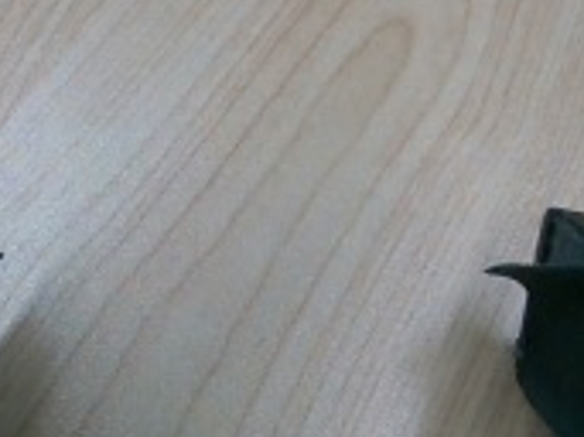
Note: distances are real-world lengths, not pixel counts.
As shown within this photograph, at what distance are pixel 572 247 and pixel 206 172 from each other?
0.054 metres

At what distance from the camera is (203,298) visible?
10.9cm

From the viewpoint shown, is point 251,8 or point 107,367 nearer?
point 107,367

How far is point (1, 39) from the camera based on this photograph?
12.6 centimetres

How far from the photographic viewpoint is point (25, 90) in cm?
12.2

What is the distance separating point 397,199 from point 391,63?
0.088ft

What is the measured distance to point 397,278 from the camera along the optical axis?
11.4 cm

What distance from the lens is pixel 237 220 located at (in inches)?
4.53

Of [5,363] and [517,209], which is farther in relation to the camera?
[517,209]

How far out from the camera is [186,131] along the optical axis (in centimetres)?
12.1

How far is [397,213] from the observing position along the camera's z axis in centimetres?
11.9

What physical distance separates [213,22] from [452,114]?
0.044 metres

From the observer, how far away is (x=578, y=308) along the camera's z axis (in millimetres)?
88

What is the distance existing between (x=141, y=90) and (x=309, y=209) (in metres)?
0.035

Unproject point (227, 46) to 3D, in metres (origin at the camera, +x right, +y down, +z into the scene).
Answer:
(-0.012, -0.030, 0.130)

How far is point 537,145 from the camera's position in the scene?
0.422 feet

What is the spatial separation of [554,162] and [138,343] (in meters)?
0.073

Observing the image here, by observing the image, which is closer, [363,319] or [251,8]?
[363,319]

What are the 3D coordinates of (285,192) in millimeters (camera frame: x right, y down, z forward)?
(-1, -4, 118)

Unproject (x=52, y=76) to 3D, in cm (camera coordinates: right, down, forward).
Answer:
(-4.0, -2.4, 12.3)

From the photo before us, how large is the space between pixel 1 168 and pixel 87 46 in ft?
0.090
